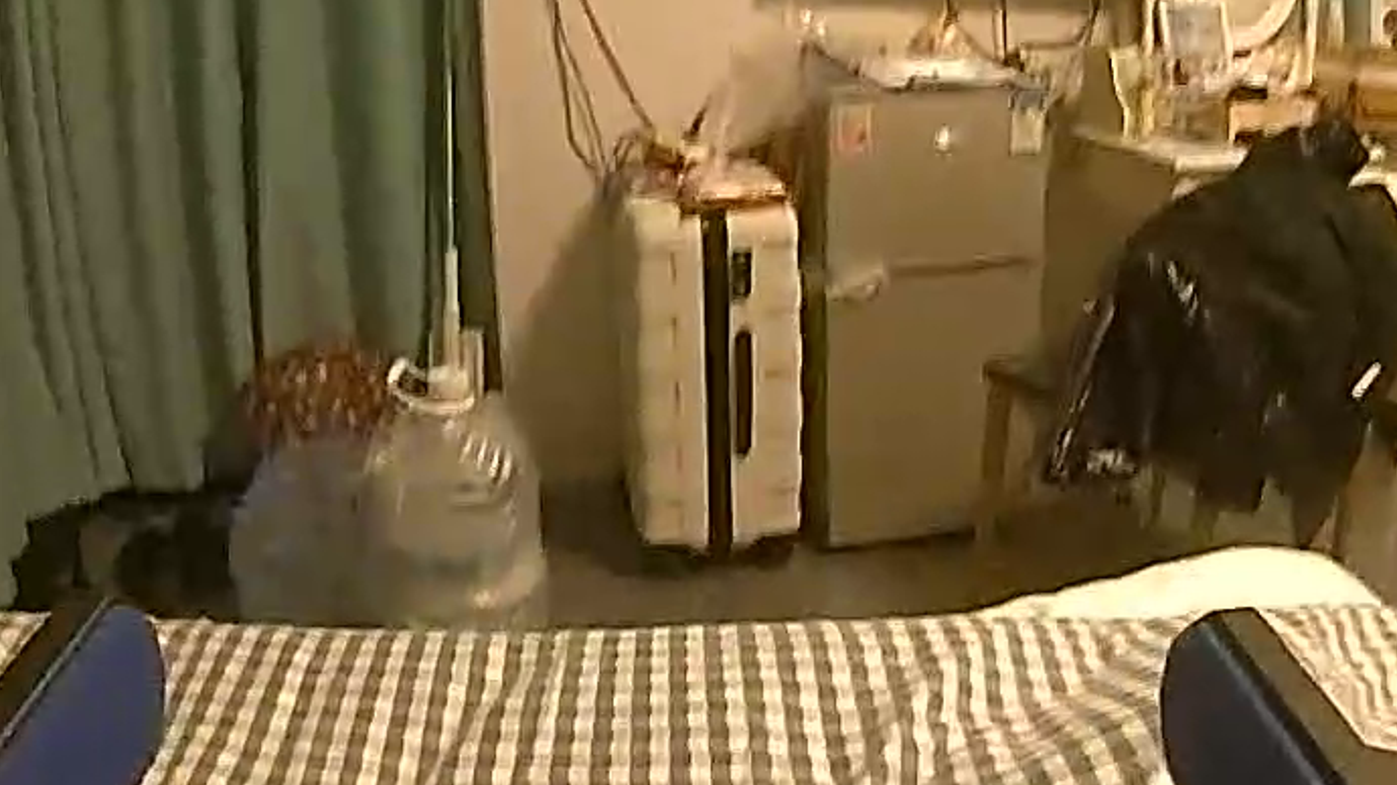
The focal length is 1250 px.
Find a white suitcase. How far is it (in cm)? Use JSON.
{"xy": [707, 276], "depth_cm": 196.1}
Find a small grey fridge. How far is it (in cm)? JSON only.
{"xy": [922, 185], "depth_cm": 203.4}
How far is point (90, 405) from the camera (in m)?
2.258
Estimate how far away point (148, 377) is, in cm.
232.1
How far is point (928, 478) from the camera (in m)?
2.118
